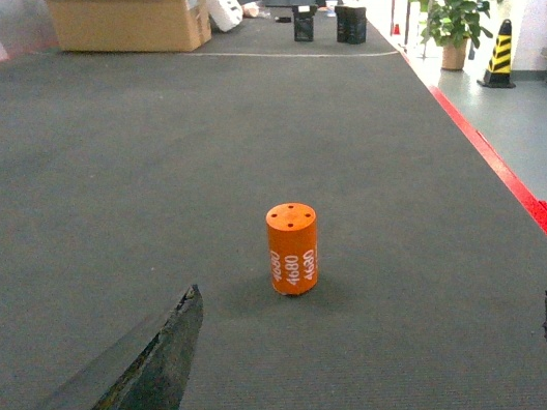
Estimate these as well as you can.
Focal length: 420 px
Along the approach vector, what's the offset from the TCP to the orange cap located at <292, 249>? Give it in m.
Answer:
Close to 0.215 m.
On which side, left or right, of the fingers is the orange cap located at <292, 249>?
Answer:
Confirmed: left.
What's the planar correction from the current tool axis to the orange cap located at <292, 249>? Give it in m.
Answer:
Move the gripper 0.051 m left and 0.155 m down.
